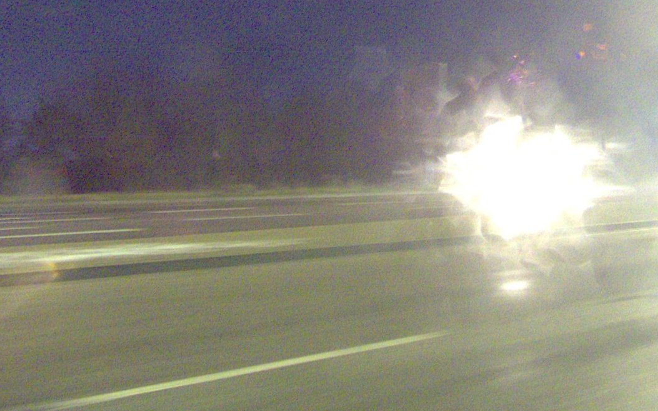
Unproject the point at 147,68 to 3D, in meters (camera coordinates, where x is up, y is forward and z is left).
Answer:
(7.99, 36.66, 11.01)

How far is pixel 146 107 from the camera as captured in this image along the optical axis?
3680 cm

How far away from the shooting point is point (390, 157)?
37.2 meters

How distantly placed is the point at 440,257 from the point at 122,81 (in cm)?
3424

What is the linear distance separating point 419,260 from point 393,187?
20887 mm

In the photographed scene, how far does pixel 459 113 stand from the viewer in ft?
131

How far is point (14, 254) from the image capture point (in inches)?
289

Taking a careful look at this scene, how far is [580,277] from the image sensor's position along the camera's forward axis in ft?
23.5

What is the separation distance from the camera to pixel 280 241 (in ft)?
28.4

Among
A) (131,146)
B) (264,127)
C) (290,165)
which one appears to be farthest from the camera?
(290,165)

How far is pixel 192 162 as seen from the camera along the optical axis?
103 feet

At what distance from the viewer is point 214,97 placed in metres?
32.4

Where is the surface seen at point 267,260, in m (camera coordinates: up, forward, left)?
(-0.68, 8.11, 0.81)

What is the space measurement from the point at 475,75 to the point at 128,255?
4609cm

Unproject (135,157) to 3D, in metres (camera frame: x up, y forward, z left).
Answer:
(2.29, 29.96, 9.48)

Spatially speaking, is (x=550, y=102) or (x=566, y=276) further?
(x=550, y=102)

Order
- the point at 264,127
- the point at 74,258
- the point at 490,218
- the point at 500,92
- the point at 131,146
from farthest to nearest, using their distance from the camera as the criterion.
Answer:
the point at 500,92, the point at 264,127, the point at 131,146, the point at 490,218, the point at 74,258

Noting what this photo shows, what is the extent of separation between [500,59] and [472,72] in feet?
9.11

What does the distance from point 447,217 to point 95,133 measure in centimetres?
3093

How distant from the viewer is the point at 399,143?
39.6m

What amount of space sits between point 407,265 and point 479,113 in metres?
34.0

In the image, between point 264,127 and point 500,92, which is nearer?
point 264,127
